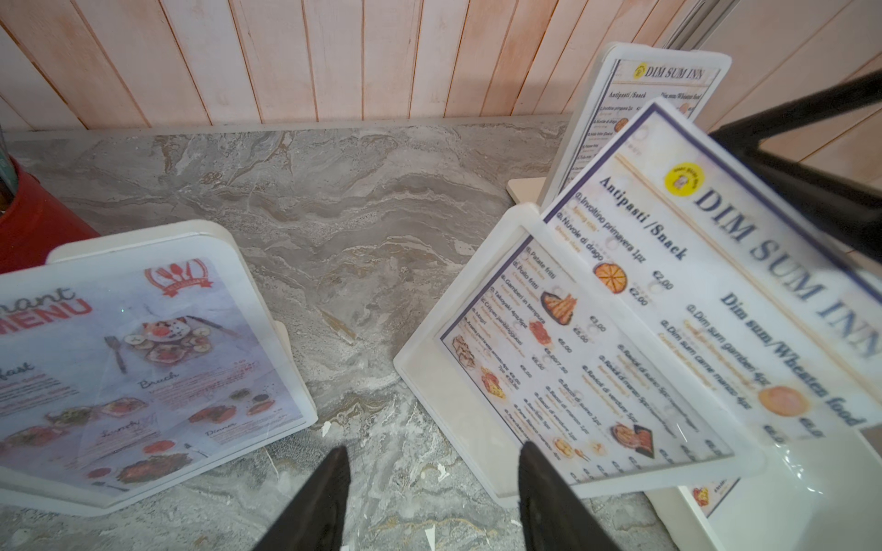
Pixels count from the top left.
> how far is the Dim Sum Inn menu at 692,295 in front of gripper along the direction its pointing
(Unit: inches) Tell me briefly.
The axial distance from the jaws to the Dim Sum Inn menu at 692,295 is 2.5in.
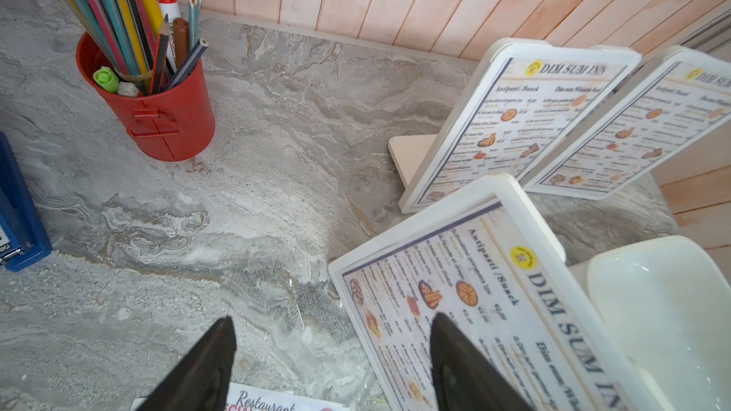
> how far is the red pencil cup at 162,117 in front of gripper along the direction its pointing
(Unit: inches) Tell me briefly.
The axial distance from the jaws to the red pencil cup at 162,117 is 7.2in.
